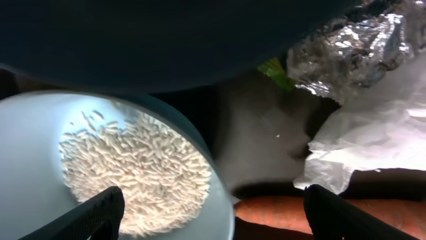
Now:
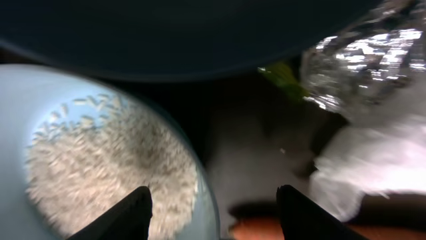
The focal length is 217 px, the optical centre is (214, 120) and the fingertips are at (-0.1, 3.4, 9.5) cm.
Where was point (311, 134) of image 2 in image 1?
[304, 119]
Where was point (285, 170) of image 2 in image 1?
[282, 154]
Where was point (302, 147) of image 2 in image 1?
[297, 131]
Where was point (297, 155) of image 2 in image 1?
[292, 139]
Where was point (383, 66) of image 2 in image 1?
[370, 50]
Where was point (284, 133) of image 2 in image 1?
[279, 120]
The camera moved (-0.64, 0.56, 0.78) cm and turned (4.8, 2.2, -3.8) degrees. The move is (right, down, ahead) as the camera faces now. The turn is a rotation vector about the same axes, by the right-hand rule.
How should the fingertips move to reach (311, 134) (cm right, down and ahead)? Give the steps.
Match in image 1: (304, 119)
Lens distortion: small
With the camera's turn undone = (304, 119) rotated by (-4.8, -2.2, 3.8) degrees = (294, 143)
Shift in x = 294 − 311 = -17 px
Pixels from centre = 294 − 214 = 80 px
Depth = (focal length × move right − pixels from centre × move ahead) ÷ shift = (217 × (-0.64) − 80 × 0.78) ÷ (-17) = (-138.88 − 62.4) ÷ (-17) = -201.28 ÷ (-17) = 11.8 cm
Right of the camera = (x − centre x) × depth ÷ focal length = (311 − 214) × 11.8 ÷ 217 = 5.3 cm
Down from the camera = (y − centre y) × depth ÷ focal length = (134 − 120) × 11.8 ÷ 217 = 0.8 cm
Offset = (right, down, depth) − fingertips = (5.3, 0.8, 11.8) − (-0.1, 3.4, 9.5) = (5.4, -2.6, 2.3) cm
Between the fingers? no
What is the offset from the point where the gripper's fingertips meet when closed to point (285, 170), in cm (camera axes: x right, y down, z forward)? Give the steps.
Match in image 1: (282, 154)
Lens distortion: small
With the camera's turn undone = (282, 154) rotated by (-4.8, -2.2, 3.8) degrees = (271, 177)
Shift in x = 271 − 285 = -14 px
Pixels from centre = 271 − 214 = 57 px
Depth = (focal length × move right − pixels from centre × move ahead) ÷ shift = (217 × (-0.64) − 57 × 0.78) ÷ (-14) = (-138.88 − 44.46) ÷ (-14) = -183.34 ÷ (-14) = 13.1 cm
Right of the camera = (x − centre x) × depth ÷ focal length = (285 − 214) × 13.1 ÷ 217 = 4.3 cm
Down from the camera = (y − centre y) × depth ÷ focal length = (170 − 120) × 13.1 ÷ 217 = 3.0 cm
Offset = (right, down, depth) − fingertips = (4.3, 3.0, 13.1) − (-0.1, 3.4, 9.5) = (4.4, -0.4, 3.6) cm
Between the fingers? no
